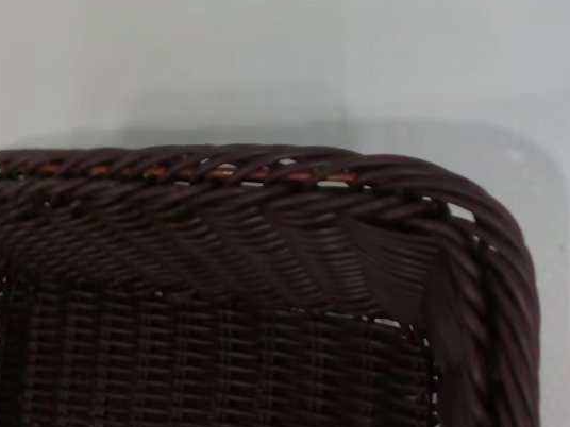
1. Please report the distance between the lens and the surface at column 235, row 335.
29.0 cm
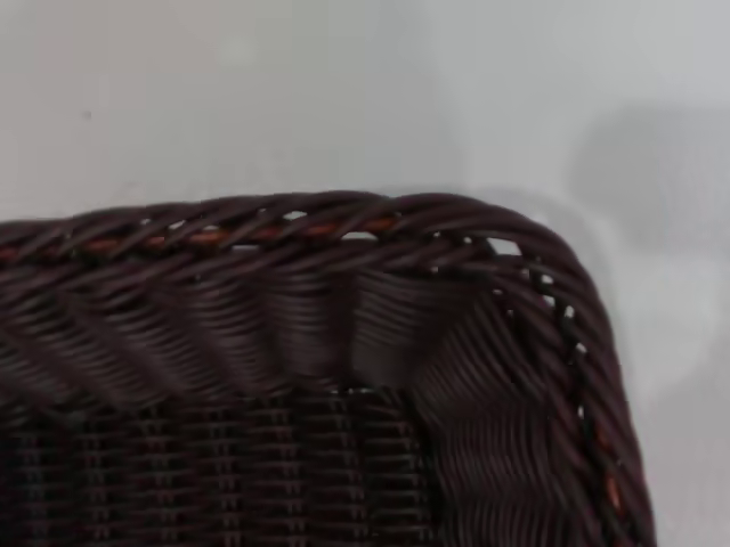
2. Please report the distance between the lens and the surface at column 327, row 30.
24.2 cm
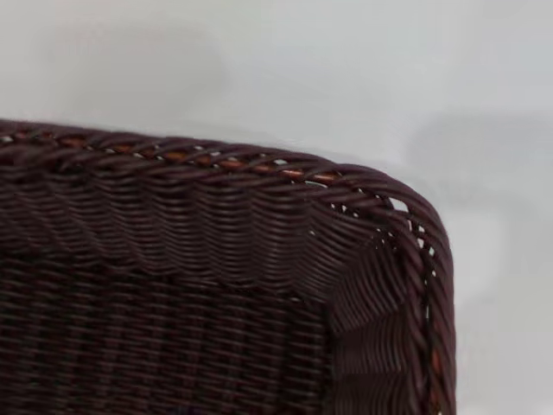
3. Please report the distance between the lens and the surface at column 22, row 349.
29.4 cm
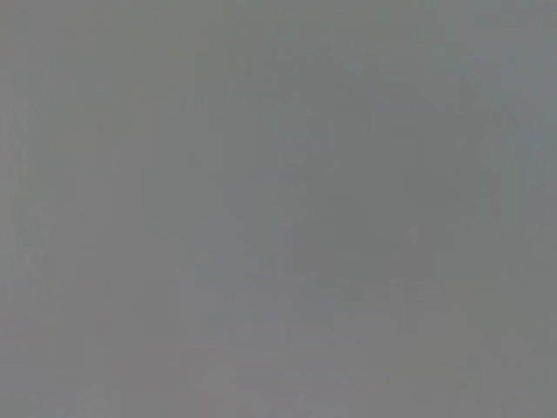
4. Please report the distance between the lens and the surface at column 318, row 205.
38.1 cm
